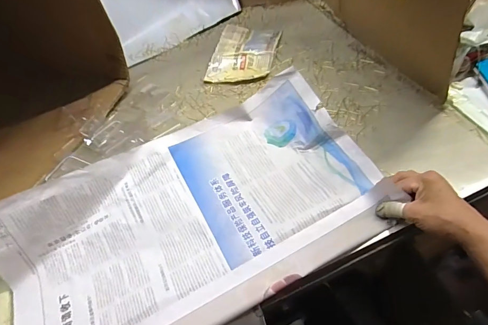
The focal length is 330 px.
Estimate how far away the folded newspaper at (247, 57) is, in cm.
72.5
